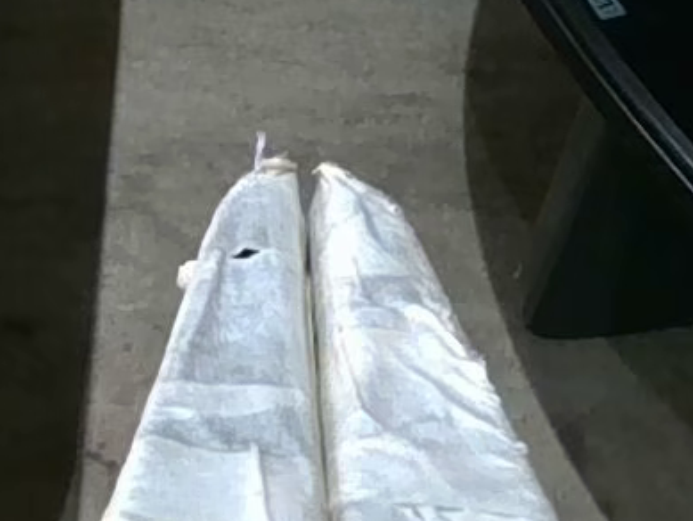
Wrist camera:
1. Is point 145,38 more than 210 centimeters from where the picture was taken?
no
